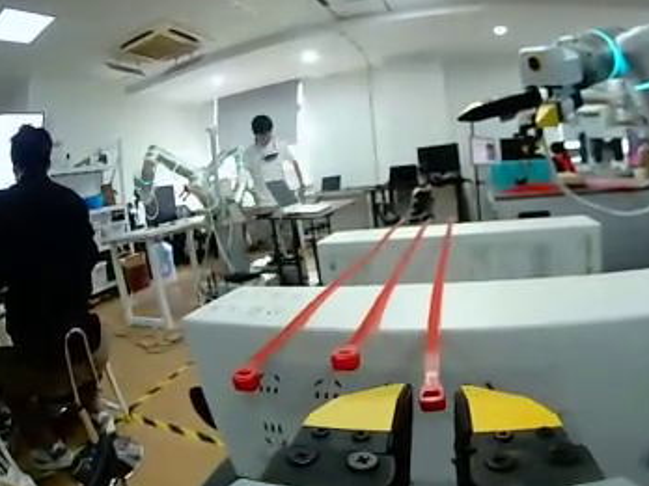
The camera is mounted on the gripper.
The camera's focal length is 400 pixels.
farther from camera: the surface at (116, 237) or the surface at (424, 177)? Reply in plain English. The farther one is the surface at (424, 177).
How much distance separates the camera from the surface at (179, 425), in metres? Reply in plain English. Looks like 1.59 m.
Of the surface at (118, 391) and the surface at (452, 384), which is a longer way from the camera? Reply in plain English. The surface at (118, 391), it's more distant.
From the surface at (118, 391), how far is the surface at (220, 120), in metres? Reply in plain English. ~5.22 m
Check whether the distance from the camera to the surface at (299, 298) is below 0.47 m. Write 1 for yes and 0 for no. 1
